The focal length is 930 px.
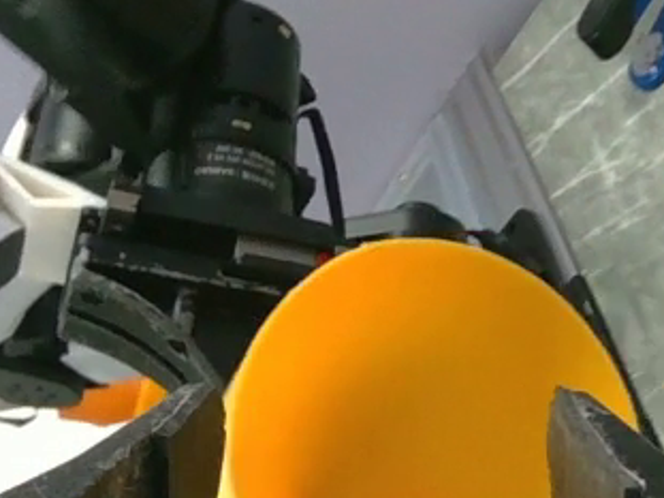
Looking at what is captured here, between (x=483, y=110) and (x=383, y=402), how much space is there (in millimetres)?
615

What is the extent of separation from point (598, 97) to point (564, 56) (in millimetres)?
68

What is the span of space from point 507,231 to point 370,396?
0.50 metres

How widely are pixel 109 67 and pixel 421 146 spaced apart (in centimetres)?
53.2

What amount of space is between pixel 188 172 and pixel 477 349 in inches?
7.56

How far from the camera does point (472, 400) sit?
174mm

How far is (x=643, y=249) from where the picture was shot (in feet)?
1.78

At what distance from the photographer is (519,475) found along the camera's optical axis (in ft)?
0.56

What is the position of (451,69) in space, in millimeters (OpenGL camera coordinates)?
(105, 154, -797)

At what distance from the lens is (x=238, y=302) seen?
1.077 ft

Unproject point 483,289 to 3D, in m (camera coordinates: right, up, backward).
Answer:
(0.030, -0.008, -0.178)

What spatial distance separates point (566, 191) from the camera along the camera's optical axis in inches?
24.76

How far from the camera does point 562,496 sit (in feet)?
0.40

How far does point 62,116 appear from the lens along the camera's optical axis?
1.295ft

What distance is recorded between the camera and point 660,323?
511 mm

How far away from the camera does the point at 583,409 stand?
0.399 feet

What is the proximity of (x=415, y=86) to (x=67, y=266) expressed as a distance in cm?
52.0

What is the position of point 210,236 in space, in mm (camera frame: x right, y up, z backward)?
(-41, 4, -323)
